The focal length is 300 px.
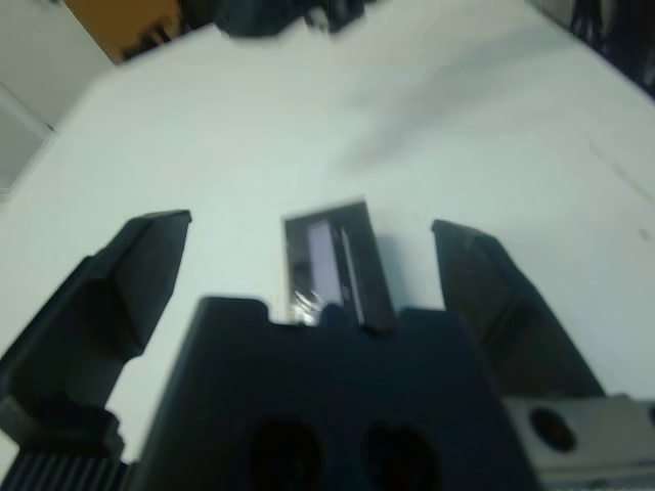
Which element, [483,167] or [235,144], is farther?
[235,144]

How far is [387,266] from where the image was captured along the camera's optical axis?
19.5 centimetres

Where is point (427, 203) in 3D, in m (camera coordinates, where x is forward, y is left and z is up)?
(0.212, -0.081, 0.031)

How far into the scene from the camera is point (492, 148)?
0.219 m

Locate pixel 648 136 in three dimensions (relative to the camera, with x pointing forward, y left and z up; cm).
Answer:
(18.1, -21.3, 7.0)

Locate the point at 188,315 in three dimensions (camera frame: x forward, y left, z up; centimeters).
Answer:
(23.2, 9.5, -5.2)

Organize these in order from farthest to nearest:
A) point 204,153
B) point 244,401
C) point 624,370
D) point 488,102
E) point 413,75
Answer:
point 204,153 → point 413,75 → point 488,102 → point 624,370 → point 244,401

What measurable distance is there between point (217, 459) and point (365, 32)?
487 millimetres

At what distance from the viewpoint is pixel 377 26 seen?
0.399 meters

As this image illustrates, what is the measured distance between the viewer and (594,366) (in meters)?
0.132

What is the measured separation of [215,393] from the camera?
4.4 centimetres

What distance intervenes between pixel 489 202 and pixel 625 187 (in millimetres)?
72

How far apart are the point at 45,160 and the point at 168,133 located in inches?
13.30

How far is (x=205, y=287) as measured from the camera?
0.792 ft

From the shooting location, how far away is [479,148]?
223mm

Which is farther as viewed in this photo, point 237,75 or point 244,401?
point 237,75

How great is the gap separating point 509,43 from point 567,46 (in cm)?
4.9

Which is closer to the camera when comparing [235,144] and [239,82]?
[235,144]

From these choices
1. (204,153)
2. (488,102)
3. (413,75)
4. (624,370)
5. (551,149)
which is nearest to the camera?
(624,370)

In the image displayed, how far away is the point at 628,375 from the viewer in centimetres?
12.5

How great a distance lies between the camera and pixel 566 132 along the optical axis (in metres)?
0.205

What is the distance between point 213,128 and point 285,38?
226 millimetres

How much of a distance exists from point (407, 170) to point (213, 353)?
0.728 ft
